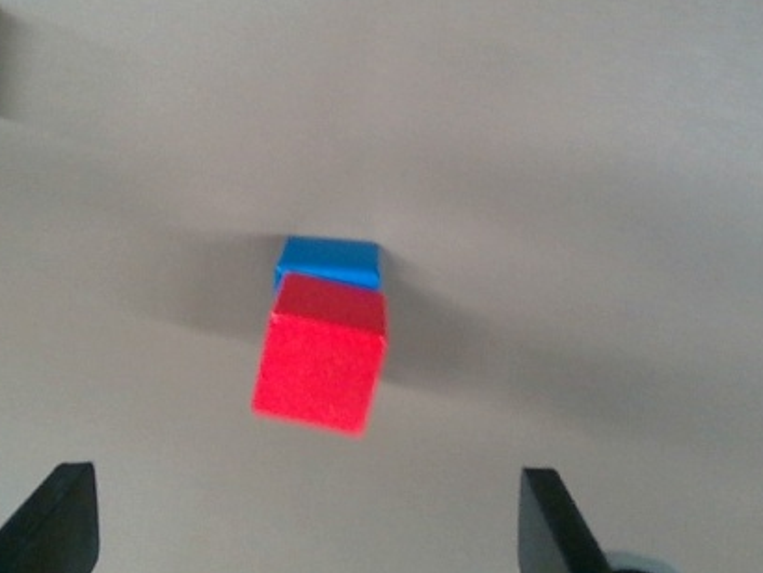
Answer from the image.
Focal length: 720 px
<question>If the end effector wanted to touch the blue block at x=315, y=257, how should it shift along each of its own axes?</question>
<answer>0.011 m left; 0.020 m up; 0.200 m forward.</answer>
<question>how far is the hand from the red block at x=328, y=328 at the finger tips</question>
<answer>0.139 m.</answer>
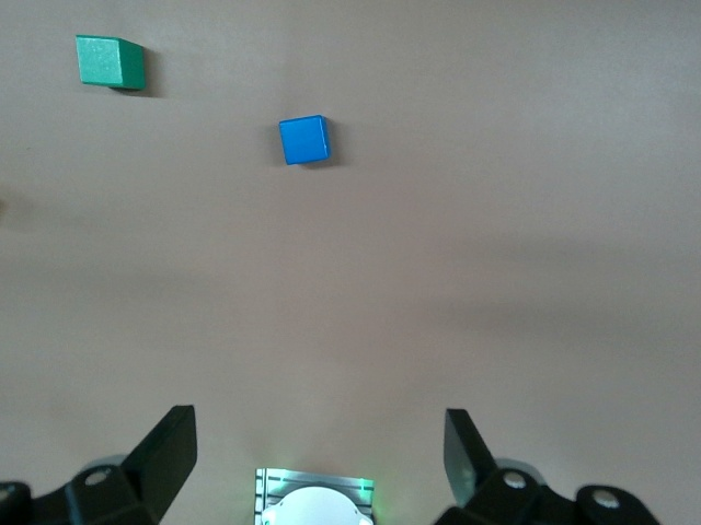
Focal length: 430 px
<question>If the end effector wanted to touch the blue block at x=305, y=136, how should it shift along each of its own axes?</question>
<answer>0.041 m left; 0.167 m up; 0.336 m forward.</answer>
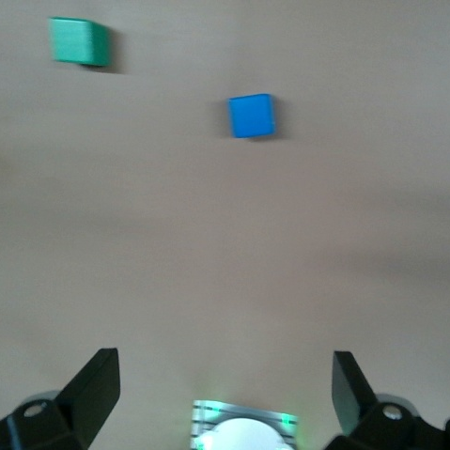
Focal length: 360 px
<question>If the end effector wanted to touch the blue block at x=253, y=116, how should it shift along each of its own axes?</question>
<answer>0.012 m right; 0.161 m up; 0.306 m forward.</answer>
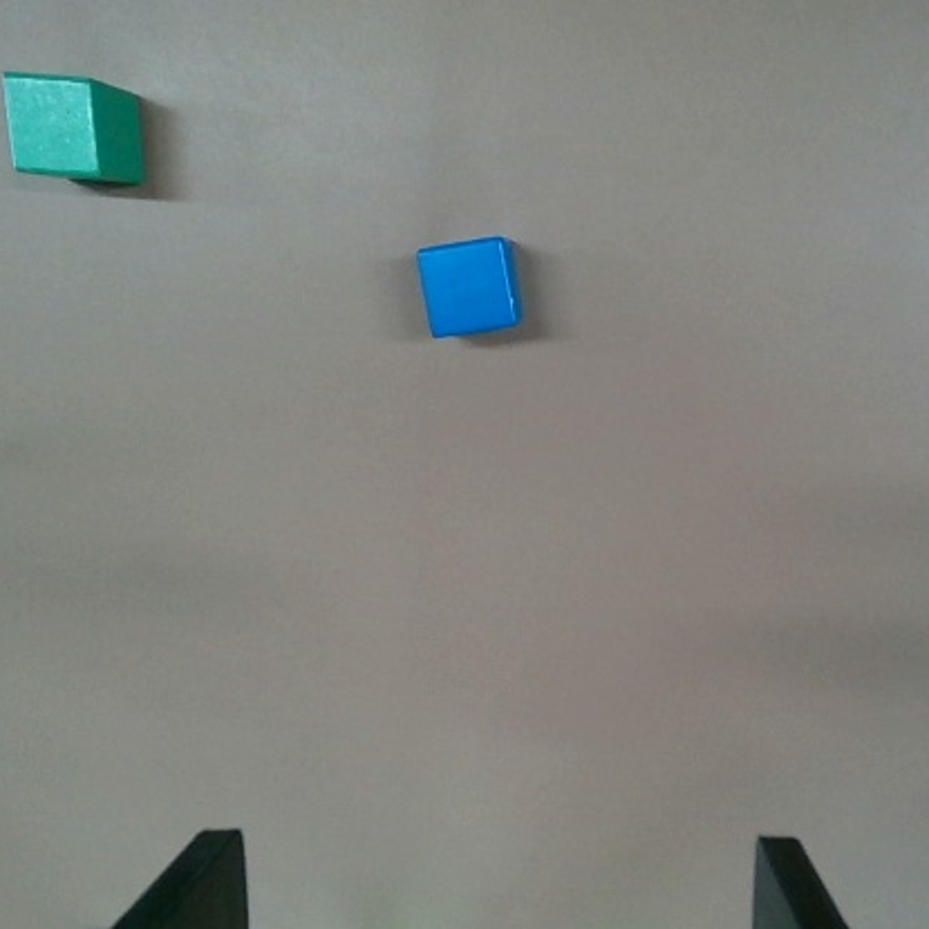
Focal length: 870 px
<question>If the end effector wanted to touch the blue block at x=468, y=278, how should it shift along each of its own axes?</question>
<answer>0.041 m left; 0.167 m up; 0.338 m forward.</answer>
